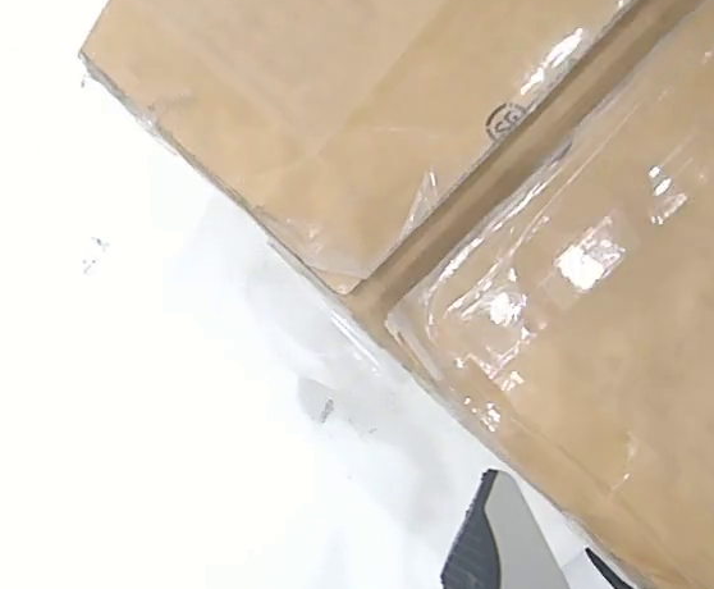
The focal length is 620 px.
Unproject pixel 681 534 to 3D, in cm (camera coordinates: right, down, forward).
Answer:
(8.7, 6.4, 17.9)

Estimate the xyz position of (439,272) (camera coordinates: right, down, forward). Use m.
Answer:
(0.022, -0.005, 0.184)

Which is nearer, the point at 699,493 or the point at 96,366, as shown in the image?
the point at 699,493

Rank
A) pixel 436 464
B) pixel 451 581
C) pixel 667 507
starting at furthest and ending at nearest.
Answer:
pixel 436 464, pixel 667 507, pixel 451 581

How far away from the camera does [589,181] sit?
184 millimetres

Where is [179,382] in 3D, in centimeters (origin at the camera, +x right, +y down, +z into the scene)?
(-10.2, 4.9, 35.4)

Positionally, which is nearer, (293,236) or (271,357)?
(293,236)

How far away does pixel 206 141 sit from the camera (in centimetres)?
19.3

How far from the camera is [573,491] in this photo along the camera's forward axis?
0.181 metres

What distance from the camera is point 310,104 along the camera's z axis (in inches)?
7.58

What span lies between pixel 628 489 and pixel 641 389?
27 mm

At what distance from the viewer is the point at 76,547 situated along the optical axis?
1.145 ft

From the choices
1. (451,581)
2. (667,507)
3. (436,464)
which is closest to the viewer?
(451,581)

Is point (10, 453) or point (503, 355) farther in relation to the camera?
point (10, 453)

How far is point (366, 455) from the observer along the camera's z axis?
34.9 cm

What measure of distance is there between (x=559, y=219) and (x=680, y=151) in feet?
0.102

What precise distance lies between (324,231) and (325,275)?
13 mm

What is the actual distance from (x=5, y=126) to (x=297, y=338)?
8.82 inches

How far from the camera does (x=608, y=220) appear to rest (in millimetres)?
184

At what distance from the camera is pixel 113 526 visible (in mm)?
349

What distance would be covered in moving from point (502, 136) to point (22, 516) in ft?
1.145

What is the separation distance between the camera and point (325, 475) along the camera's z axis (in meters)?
0.349

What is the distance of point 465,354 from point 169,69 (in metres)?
0.120
